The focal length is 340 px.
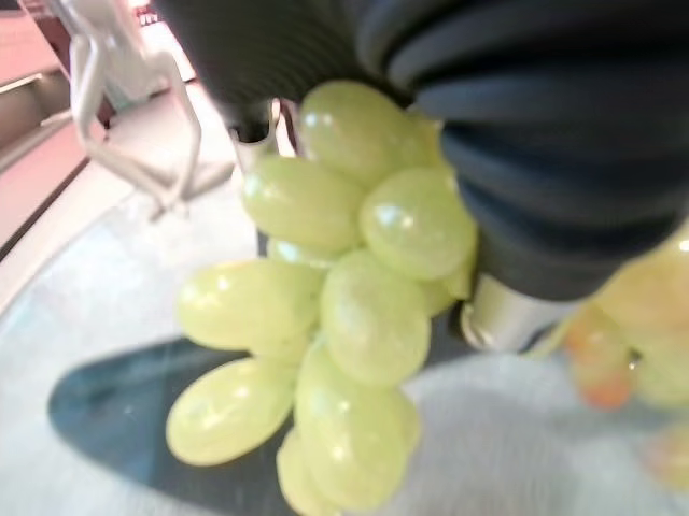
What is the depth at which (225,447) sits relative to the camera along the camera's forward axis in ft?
0.303

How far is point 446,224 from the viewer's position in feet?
0.220

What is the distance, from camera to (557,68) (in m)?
0.042

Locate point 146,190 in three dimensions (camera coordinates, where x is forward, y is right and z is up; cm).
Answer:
(35.6, -22.2, 9.2)

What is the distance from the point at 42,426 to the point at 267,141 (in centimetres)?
22.9

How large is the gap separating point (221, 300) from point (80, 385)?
0.706ft

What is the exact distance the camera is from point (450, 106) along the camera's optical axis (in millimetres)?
54

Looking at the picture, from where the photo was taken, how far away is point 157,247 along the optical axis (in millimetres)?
317

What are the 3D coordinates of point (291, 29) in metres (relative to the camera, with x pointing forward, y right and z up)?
(0.066, -0.012, 0.049)

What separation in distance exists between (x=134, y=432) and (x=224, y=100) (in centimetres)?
19.1

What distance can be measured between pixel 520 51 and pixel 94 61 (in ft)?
1.275

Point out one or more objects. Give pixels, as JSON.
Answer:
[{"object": "grapes", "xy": [335, 312]}]

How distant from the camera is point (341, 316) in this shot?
71 millimetres

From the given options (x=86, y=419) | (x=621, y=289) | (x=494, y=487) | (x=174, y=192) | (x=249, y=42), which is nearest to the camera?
(x=249, y=42)

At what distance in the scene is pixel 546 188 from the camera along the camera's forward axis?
4.6 cm

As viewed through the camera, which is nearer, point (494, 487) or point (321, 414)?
point (321, 414)

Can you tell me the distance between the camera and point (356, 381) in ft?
0.247

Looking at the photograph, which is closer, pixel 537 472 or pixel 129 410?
pixel 537 472
